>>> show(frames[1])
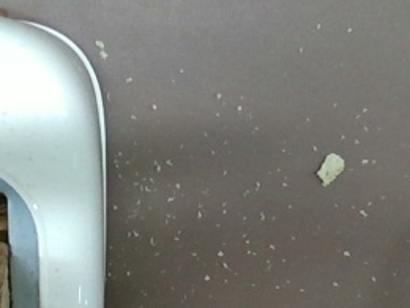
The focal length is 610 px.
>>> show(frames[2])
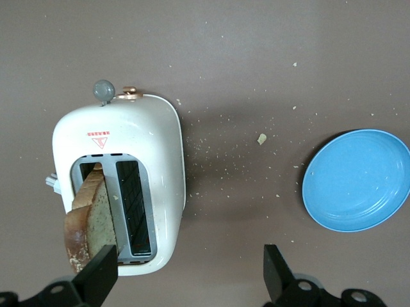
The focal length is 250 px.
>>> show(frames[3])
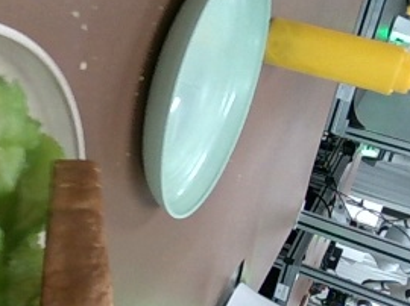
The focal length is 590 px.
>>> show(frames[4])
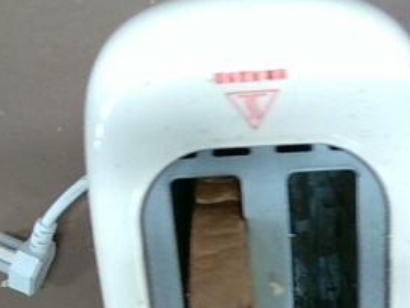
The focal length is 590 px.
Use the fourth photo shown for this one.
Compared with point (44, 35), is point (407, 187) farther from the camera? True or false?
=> false
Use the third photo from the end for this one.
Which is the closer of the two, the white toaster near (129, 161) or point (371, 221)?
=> white toaster near (129, 161)
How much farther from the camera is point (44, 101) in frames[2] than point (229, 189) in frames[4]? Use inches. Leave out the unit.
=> 7.2
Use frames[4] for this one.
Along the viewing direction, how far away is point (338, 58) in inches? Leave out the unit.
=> 7.7
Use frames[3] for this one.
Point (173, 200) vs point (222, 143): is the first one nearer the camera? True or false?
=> true
